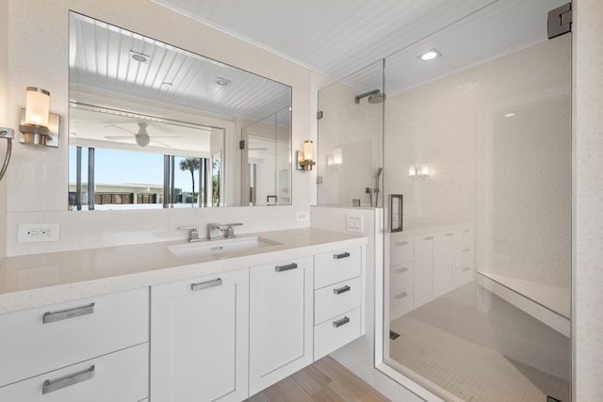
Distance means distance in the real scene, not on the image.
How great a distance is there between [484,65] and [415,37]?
677 mm

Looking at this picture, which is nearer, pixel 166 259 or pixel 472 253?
pixel 166 259

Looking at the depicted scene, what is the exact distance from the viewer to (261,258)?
1.24 meters

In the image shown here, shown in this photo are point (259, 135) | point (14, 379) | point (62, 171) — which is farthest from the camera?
point (259, 135)

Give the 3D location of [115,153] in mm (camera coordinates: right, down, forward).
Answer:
(-1079, -273, 1439)

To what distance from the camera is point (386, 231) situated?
178cm

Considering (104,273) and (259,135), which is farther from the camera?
(259,135)

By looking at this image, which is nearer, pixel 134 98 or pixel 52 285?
pixel 52 285

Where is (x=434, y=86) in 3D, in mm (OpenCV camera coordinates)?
(867, -747, 1614)

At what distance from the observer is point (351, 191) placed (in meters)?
2.07

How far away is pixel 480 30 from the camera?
56.3 inches

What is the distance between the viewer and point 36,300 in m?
0.76

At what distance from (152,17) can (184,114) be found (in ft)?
1.91

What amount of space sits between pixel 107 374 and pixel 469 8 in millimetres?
2579

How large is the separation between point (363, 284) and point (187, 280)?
3.92 ft

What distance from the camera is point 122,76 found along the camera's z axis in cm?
144

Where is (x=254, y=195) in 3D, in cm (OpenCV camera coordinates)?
(-37, -4, 197)

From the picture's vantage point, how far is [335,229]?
2.01m

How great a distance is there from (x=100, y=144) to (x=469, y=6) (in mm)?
2329

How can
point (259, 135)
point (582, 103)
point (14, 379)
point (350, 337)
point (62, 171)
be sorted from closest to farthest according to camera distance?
point (14, 379) → point (582, 103) → point (62, 171) → point (350, 337) → point (259, 135)

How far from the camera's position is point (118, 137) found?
1444 mm

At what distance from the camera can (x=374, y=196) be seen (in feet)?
6.09

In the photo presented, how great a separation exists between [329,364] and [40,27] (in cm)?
268
